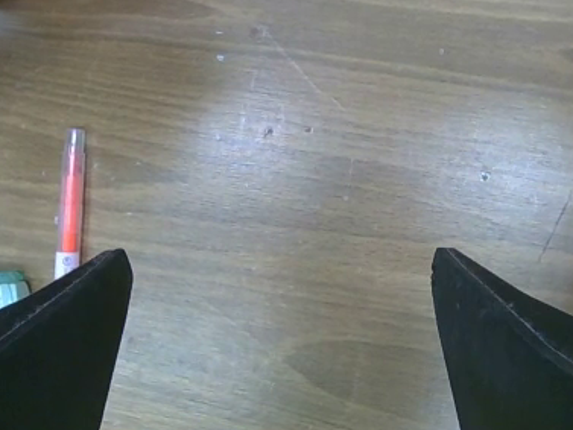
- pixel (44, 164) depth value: 27 cm
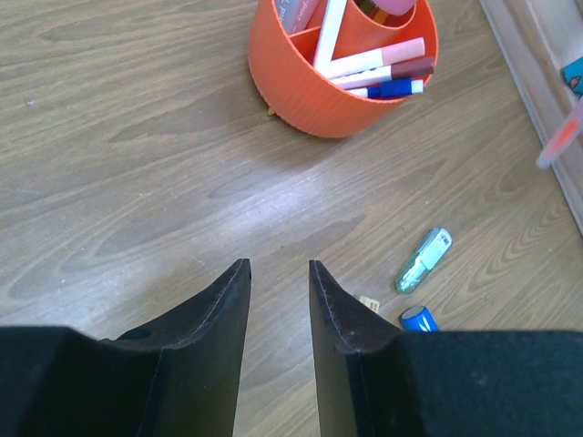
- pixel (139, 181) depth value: 28 cm
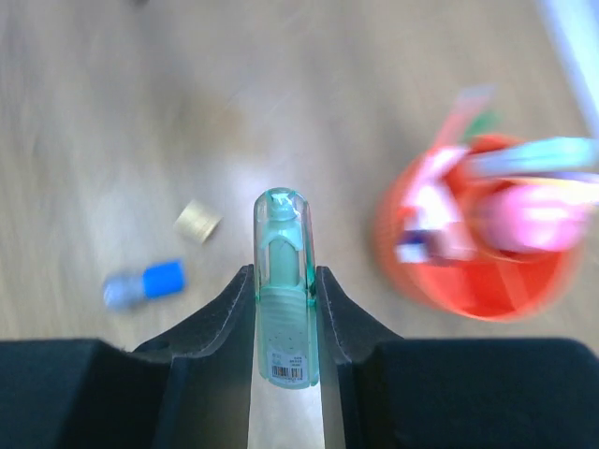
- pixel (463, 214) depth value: 27 cm
